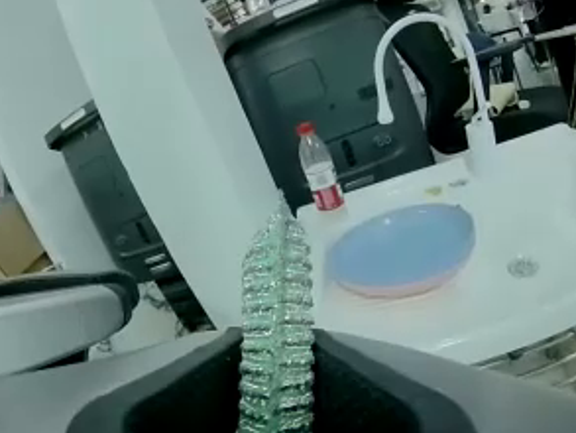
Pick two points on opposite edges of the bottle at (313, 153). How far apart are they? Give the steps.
Physical size: about 19.6 cm
Opposite edges: (302, 122), (333, 209)
Apparent size = sqrt((333 - 302)^2 + (209 - 122)^2) = 92 px
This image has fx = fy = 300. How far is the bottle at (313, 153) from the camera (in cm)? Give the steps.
Distance = focal length * physical size / apparent size = 300 * 19.6 / 92 = 63.9 cm
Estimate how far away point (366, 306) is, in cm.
40.5
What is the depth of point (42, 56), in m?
1.066
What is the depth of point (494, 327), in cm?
25.2
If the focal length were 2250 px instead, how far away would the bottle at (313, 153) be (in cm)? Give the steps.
Distance = focal length * physical size / apparent size = 2250 * 19.6 / 92 = 479.3 cm
